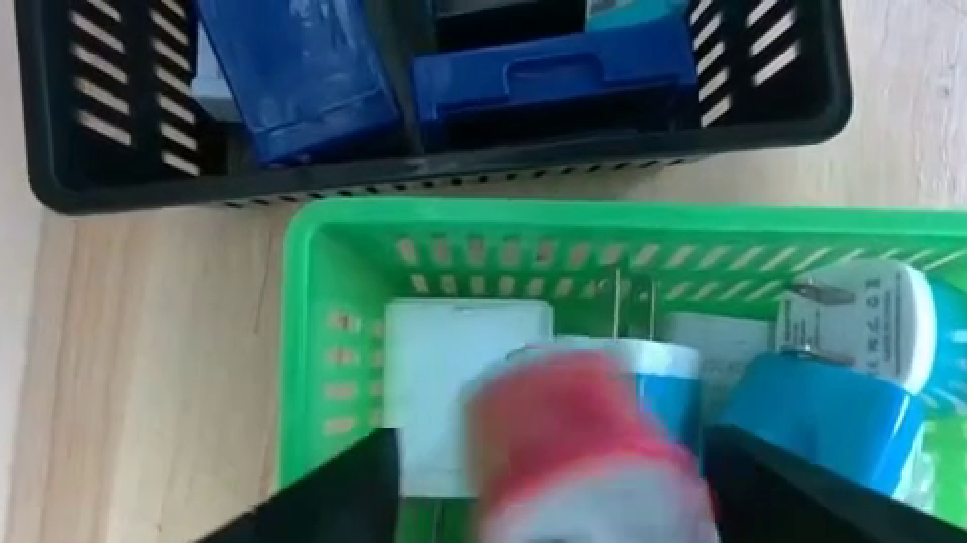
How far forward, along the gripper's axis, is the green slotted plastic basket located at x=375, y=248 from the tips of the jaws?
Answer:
3.5 centimetres ahead.
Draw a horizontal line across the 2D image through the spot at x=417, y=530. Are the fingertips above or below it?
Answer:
In the 2D image, the fingertips are above the spot at x=417, y=530.
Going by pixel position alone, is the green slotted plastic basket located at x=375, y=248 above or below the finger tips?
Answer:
In the picture, the green slotted plastic basket located at x=375, y=248 is above the finger tips.
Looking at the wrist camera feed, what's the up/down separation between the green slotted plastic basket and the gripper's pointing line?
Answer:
Approximately 2.9 centimetres up.
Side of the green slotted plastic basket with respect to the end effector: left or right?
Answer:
My answer: left.
